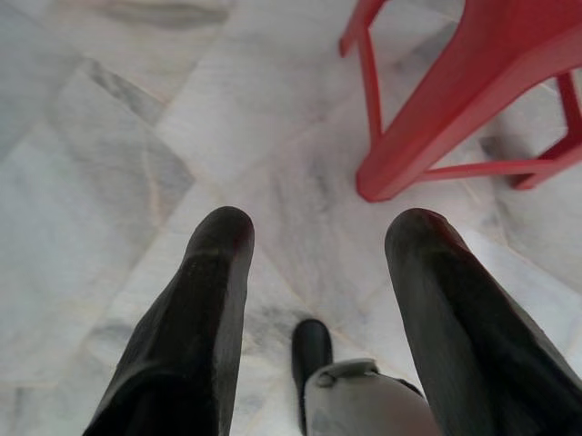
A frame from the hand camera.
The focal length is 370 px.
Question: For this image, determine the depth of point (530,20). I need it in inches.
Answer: 10.3 inches

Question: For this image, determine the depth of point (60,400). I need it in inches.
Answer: 25.6 inches

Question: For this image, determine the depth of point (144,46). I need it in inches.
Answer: 29.7 inches

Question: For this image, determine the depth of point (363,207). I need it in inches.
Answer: 27.1 inches

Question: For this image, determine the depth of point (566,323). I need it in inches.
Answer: 26.3 inches

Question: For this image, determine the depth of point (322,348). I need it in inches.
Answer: 24.8 inches

